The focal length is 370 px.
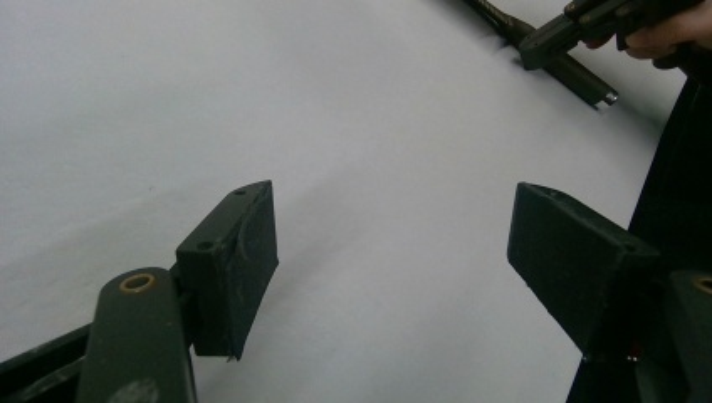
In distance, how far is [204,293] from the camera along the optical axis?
2.69 inches

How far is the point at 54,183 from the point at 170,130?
0.146 feet

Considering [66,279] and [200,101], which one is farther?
[200,101]

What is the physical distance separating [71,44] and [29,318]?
0.113 m

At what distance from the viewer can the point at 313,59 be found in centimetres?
20.6

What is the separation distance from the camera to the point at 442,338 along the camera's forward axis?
0.519 ft

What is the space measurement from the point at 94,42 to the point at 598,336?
20.7 cm

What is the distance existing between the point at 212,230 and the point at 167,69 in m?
0.126

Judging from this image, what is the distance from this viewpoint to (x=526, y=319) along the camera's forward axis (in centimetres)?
18.2

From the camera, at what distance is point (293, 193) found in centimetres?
16.2

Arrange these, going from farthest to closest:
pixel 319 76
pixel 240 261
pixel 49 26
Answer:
pixel 319 76 → pixel 49 26 → pixel 240 261

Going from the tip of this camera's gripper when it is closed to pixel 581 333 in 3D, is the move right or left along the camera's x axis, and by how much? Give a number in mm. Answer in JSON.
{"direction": "right", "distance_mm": 40}

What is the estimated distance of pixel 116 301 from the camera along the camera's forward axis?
0.061 meters

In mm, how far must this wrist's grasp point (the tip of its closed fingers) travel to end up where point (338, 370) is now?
62

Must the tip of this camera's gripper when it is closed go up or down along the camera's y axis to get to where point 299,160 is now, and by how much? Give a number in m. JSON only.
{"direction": "up", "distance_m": 0.027}

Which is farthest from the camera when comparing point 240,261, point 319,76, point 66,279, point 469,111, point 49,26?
point 469,111

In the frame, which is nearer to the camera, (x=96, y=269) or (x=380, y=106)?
(x=96, y=269)

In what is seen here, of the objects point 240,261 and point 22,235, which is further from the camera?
point 22,235

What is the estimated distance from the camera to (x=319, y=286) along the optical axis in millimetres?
147

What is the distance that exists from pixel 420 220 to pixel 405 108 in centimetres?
7.4

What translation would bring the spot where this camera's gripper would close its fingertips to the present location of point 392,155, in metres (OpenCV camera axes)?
(0.010, -0.032, 0.082)

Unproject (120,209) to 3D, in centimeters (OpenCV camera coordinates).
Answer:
(-8.5, 0.3, 13.1)

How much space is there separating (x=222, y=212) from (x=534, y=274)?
0.082m

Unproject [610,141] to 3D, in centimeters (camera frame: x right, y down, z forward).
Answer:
(21.2, -5.0, 30.2)

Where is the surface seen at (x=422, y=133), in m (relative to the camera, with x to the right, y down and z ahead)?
(0.039, -0.040, 0.214)

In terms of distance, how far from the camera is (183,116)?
0.157m

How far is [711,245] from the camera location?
27.7 cm
